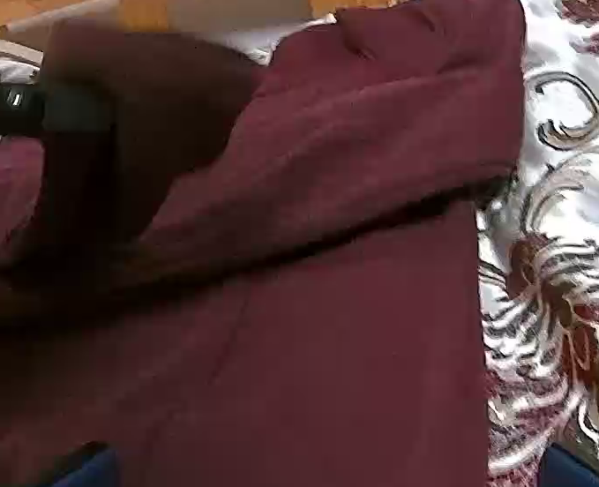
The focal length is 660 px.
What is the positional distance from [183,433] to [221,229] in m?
0.141

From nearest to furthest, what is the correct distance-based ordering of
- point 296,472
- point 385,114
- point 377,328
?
point 296,472 < point 377,328 < point 385,114

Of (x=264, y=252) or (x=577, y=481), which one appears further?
(x=264, y=252)

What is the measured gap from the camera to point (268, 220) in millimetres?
349

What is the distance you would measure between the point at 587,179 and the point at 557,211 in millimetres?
24

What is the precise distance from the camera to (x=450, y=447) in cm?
20.6

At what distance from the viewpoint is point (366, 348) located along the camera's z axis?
26.5 cm

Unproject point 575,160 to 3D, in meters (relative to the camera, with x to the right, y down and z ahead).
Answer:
(0.136, -0.043, 0.302)

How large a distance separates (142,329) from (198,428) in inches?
3.61

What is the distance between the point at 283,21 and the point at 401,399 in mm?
477

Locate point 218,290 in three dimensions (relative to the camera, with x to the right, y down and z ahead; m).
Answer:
(-0.041, 0.024, 0.330)

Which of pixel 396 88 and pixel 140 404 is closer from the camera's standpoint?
pixel 140 404

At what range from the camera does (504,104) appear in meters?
0.338

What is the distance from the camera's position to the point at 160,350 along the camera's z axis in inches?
11.68

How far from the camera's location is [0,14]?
0.602 metres

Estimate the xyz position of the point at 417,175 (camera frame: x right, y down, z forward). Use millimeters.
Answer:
(59, -35, 325)

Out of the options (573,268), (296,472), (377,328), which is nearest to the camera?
(296,472)

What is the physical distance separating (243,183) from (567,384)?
21.3cm

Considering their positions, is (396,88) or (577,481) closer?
(577,481)

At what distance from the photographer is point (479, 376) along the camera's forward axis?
0.233m

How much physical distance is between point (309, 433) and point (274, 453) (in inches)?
0.59

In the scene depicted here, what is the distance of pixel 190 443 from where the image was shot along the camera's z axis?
0.755 feet

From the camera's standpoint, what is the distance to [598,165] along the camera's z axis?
29.2 centimetres
